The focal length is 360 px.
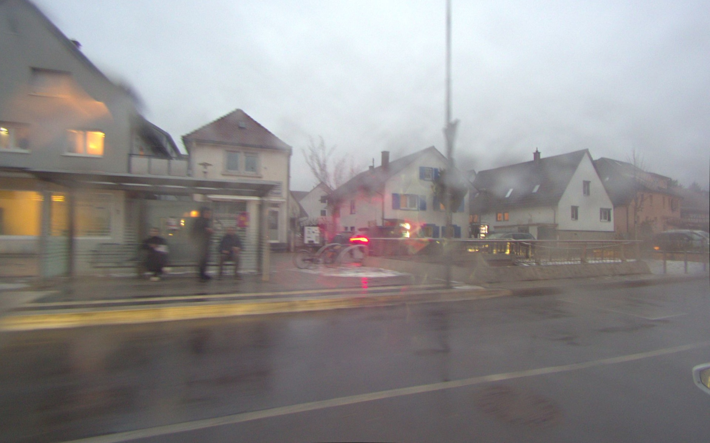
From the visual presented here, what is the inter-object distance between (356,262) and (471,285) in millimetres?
6412

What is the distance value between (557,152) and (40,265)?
41922mm

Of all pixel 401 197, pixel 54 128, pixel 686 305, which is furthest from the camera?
pixel 401 197

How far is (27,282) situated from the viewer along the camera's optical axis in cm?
736

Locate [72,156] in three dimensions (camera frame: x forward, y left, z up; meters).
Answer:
(18.50, 14.48, 3.32)

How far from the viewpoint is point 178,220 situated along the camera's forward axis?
31.9 feet

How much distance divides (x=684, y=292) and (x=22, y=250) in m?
26.1

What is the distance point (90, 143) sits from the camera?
19.1 m

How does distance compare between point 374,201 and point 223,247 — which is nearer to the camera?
point 223,247

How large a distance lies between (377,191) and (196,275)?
20.7 m

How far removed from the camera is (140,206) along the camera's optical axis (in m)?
9.30

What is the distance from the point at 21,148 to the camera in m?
17.9

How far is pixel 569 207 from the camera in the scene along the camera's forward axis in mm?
34639

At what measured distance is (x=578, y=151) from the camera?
35851mm

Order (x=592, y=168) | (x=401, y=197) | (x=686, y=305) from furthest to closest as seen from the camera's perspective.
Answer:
(x=592, y=168)
(x=401, y=197)
(x=686, y=305)

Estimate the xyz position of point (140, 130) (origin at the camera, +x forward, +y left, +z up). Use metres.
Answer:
(22.50, 13.43, 5.60)

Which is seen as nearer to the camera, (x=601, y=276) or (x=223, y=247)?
(x=223, y=247)

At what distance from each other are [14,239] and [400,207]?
74.0 feet

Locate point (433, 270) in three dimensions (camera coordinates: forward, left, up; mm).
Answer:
(10025, -2090, -1215)

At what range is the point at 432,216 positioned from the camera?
1141 inches

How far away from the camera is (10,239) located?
17.8 metres

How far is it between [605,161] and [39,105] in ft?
197

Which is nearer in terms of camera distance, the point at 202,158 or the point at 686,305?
the point at 686,305
